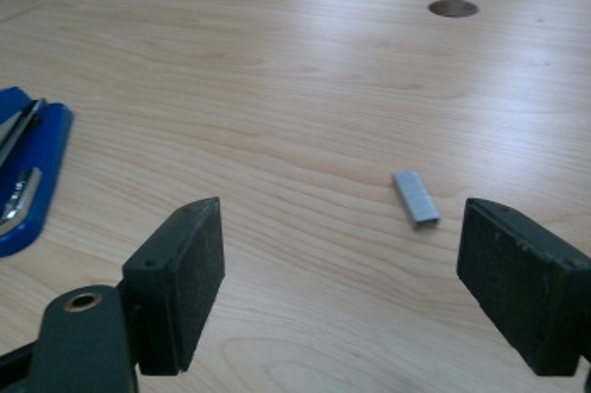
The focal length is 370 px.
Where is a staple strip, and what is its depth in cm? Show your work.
Position in the image: (417, 197)
Edge pixels: (401, 204), (428, 192)
Apparent size = sqrt((428 - 401)^2 + (204 - 192)^2) = 30 px
Real size ≈ 1.5 cm
Depth = focal length * real size / apparent size = 370 * 1.5 / 30 = 18.5 cm
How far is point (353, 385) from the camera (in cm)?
13.8
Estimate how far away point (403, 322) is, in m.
0.154
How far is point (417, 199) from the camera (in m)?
0.189
